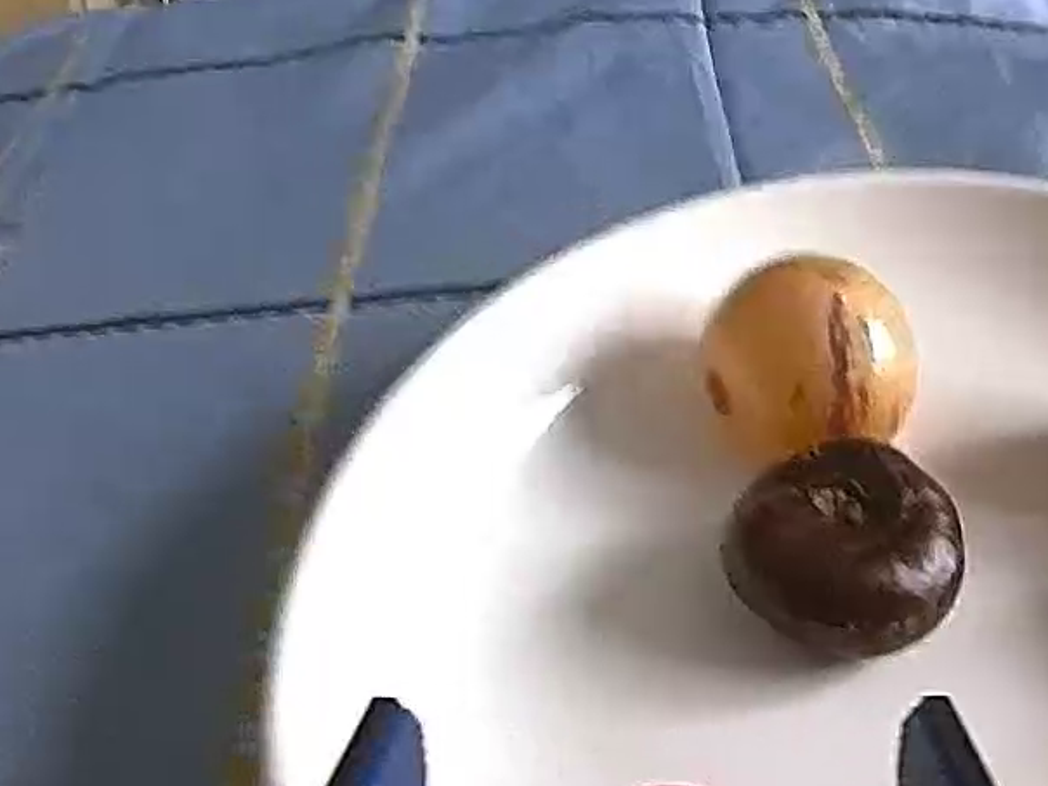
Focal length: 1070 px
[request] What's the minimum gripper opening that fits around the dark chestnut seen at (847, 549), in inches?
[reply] ~1.6 in
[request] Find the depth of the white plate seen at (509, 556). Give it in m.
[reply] ~0.195 m
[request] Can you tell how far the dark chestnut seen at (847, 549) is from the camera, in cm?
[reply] ~17.8 cm
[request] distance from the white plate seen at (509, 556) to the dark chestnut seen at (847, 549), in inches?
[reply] ~2.4 in
